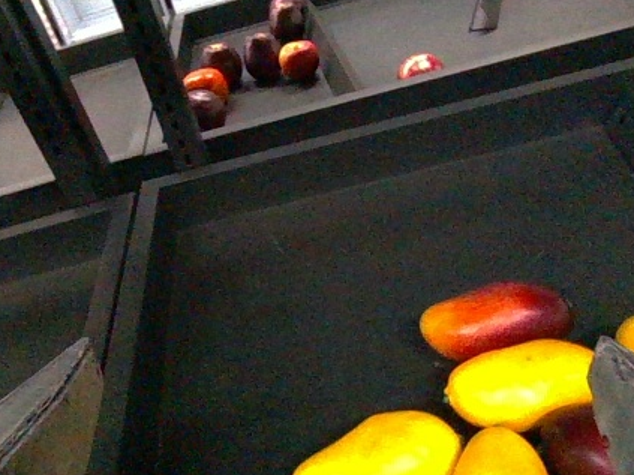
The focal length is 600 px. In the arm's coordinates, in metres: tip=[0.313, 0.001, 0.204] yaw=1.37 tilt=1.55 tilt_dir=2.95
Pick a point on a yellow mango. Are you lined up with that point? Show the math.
Yellow mango: at (378, 471)
Where the gripper would land if lowered straight down: below the picture
Gap right in the picture ≈ -0.024 m
Gap up in the picture ≈ 0.189 m
Picture right, in the arm's axes = (cos(yaw), sin(yaw)) = (cos(1.37), sin(1.37)) = (0.199, 0.980)
Picture up, in the arm's axes = (-sin(yaw), cos(yaw)) = (-0.980, 0.199)
Move = gap right × picture right + gap up × picture up = -0.024 × (0.199, 0.980) + 0.189 × (-0.980, 0.199) = (-0.190, 0.014) m
Goal = tip + move = (0.313, 0.001) + (-0.190, 0.014) = (0.123, 0.015) m
Distance to move = √((-0.190)² + 0.014²) = 0.191 m
Lined up (within 0.02 m)? 0.191 ≥ 0.02, so no
